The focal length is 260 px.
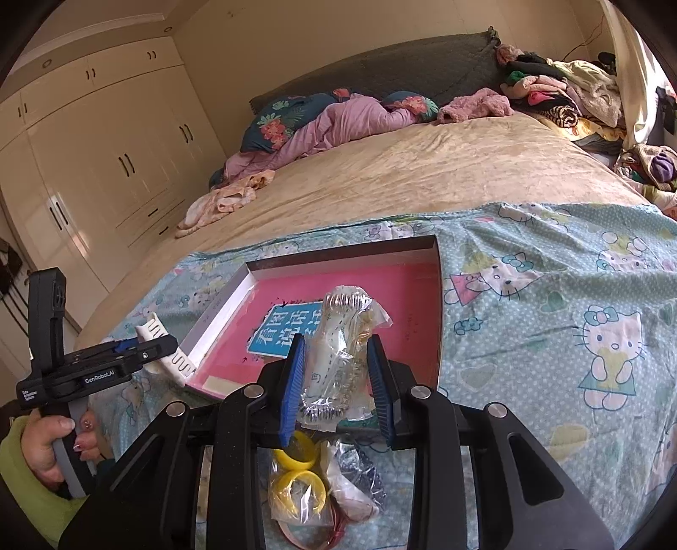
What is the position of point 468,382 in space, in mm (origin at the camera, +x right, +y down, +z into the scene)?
(108, 85, 180)

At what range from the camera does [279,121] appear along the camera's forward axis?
1.24m

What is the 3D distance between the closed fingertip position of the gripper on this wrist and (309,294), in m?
0.22

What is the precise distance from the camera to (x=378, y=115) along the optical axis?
1.22 metres

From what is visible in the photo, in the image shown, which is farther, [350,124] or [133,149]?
[133,149]

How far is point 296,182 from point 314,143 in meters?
0.60

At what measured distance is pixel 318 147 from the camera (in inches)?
54.20

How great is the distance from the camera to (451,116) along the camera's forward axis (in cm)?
99.9

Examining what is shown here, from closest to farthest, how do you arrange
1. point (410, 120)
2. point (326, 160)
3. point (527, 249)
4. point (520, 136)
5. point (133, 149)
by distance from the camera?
point (527, 249)
point (520, 136)
point (326, 160)
point (410, 120)
point (133, 149)

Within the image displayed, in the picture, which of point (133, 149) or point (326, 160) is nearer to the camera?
point (326, 160)

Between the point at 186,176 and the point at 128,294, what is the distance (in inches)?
77.79

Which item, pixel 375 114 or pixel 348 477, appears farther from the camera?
pixel 375 114

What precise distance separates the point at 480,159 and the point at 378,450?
683mm

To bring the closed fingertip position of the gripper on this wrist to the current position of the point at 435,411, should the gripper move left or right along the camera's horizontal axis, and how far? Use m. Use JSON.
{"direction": "right", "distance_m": 0.028}

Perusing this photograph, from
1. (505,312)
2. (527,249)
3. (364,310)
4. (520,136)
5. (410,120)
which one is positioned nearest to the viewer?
(364,310)

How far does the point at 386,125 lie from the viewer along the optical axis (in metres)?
1.22

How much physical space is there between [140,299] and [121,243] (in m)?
1.60

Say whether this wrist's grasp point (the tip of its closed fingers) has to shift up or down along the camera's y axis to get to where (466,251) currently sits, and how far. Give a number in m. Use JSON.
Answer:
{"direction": "up", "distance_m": 0.071}

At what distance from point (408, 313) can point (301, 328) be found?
0.398 ft

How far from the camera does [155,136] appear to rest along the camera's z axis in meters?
1.78

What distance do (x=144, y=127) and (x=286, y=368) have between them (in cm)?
279.9

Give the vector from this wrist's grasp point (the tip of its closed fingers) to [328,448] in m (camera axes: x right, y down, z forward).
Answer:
(-0.007, 0.079, 0.020)

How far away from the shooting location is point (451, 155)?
2.050 feet

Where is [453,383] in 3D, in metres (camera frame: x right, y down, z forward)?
(0.096, 0.087, 0.185)

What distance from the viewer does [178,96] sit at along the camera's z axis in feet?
6.25

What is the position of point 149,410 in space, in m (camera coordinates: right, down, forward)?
(-0.255, 0.180, 0.252)

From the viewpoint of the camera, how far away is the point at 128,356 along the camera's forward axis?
0.15m
